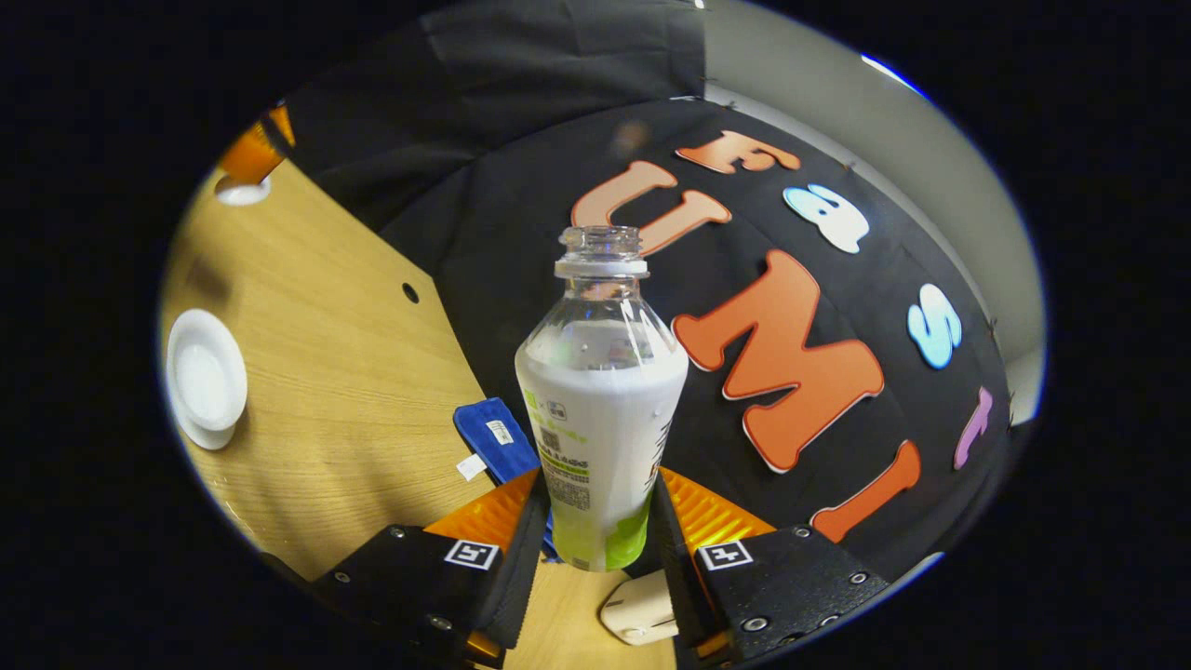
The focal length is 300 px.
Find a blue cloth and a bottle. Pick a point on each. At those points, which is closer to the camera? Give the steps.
Blue cloth: pixel (510, 459), depth: about 41.5 cm
Bottle: pixel (601, 355), depth: about 8.1 cm
Comparison: 8.1 < 41.5
Closer: bottle
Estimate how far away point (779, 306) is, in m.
0.43
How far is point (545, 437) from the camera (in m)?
0.09
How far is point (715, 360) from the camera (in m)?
0.43
